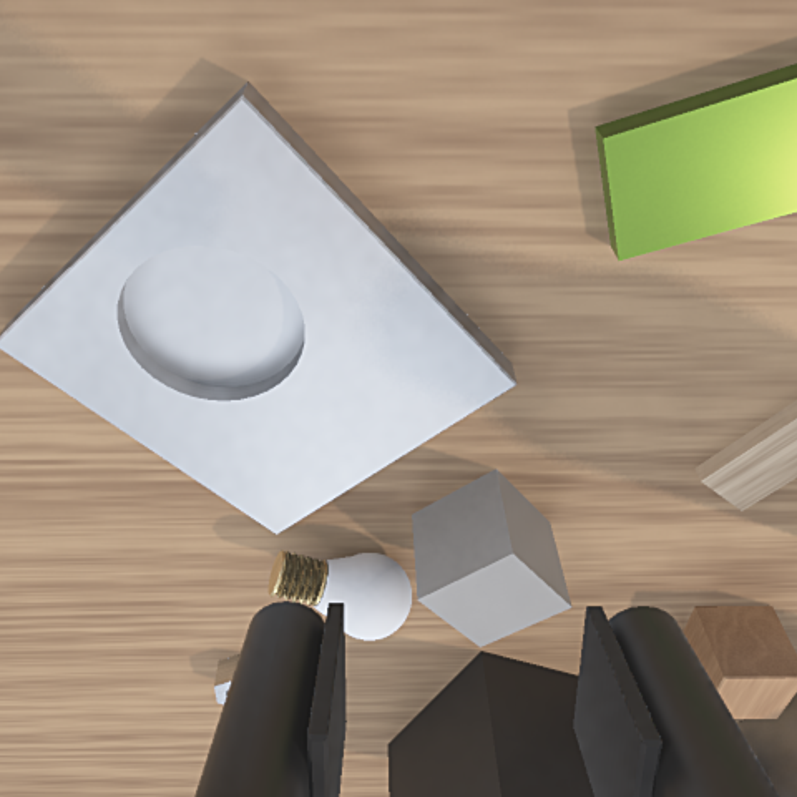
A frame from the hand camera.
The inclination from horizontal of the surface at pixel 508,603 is 0 deg.
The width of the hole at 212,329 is 41 mm.
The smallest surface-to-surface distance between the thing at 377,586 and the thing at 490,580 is 11 mm.
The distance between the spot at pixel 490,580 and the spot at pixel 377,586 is 36 mm.
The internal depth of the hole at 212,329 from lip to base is 5 mm.
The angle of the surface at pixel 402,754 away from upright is 0 deg.
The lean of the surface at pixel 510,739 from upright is 0 deg.
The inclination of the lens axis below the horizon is 51 deg.
